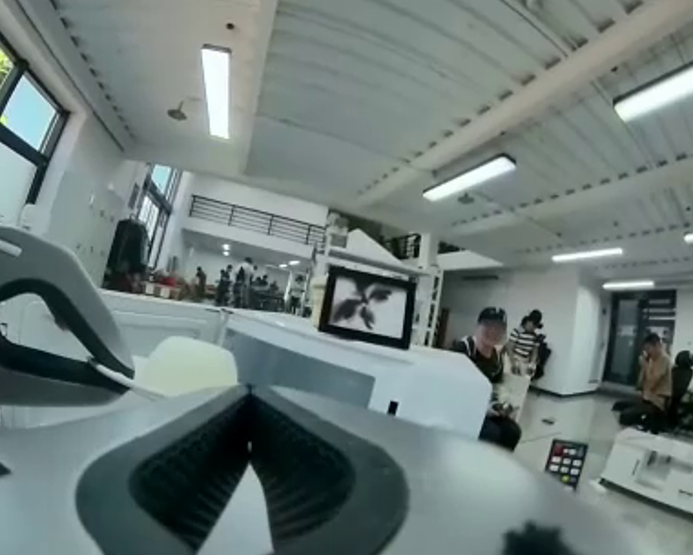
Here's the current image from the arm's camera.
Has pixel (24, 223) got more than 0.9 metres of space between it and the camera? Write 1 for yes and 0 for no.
1
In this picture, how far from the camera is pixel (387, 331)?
I'd estimate 0.45 metres.
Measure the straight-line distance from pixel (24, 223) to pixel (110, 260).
About 1.67 metres.
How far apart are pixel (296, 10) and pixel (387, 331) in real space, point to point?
Somewhere around 1.96 metres.
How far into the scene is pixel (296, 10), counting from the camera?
1.28 metres or so.
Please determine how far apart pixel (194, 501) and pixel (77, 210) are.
Somewhere around 3.23 metres.
